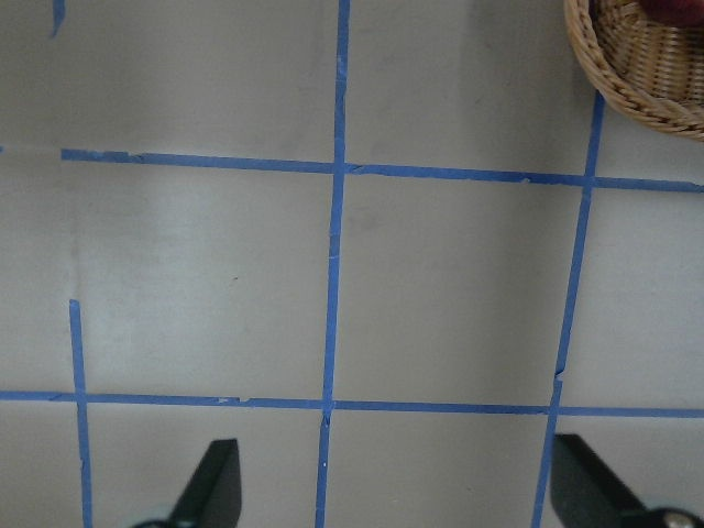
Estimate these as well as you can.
Checking alignment with the basket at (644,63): does the arm go left or right?

Right.

How much should the hand move up or down, in its own frame, to line up with the basket?

Up by 8.1 inches.

tcp to the basket along the approach axis, how far

12.3 inches.

